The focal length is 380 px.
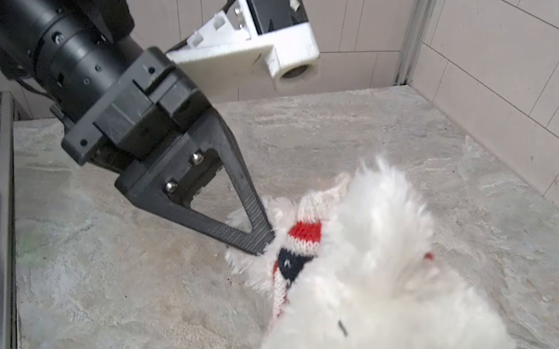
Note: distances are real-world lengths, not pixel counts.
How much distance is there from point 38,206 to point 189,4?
0.377m

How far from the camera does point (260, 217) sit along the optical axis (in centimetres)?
22.5

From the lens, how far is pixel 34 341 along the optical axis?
346 millimetres

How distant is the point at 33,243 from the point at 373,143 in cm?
48.5

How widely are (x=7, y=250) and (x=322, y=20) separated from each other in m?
0.608

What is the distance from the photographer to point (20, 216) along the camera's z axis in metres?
0.461

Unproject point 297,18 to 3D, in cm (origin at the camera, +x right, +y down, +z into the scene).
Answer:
(1.2, -8.2, 23.9)

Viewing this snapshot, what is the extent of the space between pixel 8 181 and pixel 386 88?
646 mm

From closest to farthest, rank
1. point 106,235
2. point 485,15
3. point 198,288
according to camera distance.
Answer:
point 198,288 < point 106,235 < point 485,15

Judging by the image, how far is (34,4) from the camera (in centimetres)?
23.3

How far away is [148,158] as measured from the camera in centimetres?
22.3

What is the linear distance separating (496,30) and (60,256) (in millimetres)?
726

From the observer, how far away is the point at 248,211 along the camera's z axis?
0.744ft

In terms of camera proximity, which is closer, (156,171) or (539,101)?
(156,171)

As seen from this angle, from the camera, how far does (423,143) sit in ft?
2.193

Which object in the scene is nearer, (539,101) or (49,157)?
(49,157)

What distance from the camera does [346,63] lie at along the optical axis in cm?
83.9

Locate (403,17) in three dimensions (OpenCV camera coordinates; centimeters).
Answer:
(26.1, -29.5, 82.8)

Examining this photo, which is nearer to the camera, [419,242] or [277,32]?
[419,242]

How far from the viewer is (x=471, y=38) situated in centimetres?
72.3

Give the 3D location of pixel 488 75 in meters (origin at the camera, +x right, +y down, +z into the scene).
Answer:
(0.384, -0.165, 0.693)

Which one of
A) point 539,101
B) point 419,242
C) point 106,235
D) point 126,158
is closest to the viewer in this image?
point 419,242

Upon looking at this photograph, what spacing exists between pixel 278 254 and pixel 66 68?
147mm
